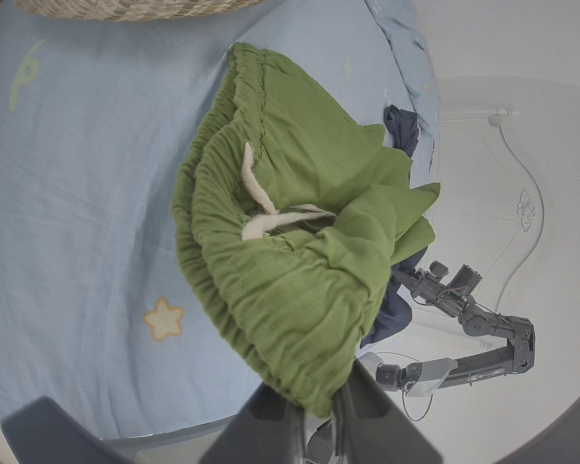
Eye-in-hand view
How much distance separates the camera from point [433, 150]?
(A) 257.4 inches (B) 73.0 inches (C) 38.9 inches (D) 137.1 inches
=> (C) 38.9 inches
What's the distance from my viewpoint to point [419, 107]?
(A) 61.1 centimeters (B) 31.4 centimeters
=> (A) 61.1 centimeters
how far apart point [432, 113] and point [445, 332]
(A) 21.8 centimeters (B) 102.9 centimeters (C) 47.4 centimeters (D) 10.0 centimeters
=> (B) 102.9 centimeters
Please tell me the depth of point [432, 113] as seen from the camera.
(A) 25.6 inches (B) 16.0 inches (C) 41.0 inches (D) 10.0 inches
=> (A) 25.6 inches
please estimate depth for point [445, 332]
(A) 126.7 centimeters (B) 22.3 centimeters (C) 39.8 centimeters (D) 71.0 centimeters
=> (D) 71.0 centimeters
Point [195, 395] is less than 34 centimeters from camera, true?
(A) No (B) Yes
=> (B) Yes
